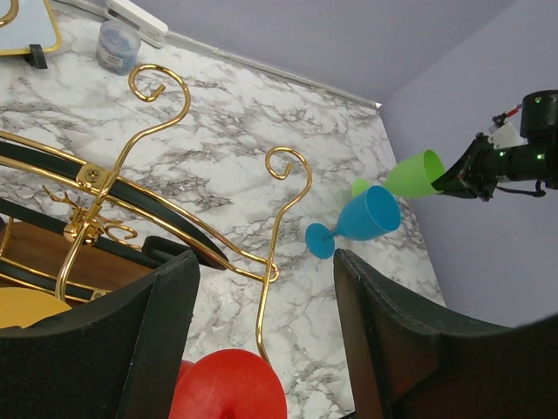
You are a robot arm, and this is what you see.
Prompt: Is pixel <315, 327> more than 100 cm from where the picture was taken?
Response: No

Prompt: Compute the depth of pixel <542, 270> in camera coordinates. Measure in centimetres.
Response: Around 72 cm

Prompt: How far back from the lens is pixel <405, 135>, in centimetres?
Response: Around 100 cm

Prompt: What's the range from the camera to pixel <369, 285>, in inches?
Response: Around 4 in

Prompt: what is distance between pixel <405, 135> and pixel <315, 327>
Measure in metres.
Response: Around 0.66 m

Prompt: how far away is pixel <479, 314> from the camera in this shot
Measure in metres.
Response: Around 0.82 m

